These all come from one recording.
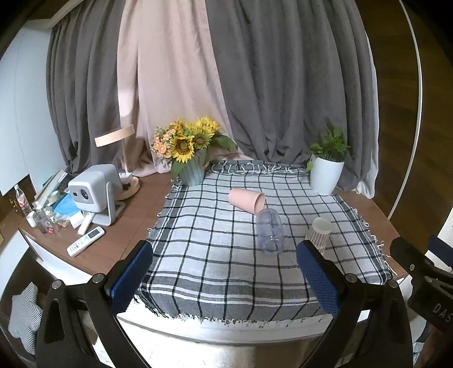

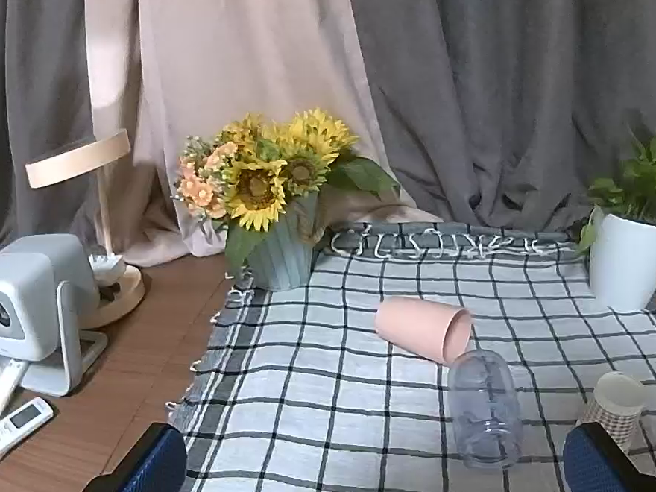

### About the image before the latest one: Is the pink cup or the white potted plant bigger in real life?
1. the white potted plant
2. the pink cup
1

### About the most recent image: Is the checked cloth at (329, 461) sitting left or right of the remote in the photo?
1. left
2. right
2

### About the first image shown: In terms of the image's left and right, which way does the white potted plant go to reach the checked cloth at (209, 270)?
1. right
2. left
2

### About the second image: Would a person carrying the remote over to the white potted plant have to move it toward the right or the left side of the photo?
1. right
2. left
1

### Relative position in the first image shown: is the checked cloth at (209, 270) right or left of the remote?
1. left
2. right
2

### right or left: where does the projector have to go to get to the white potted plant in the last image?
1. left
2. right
2

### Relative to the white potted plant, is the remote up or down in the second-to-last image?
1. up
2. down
2

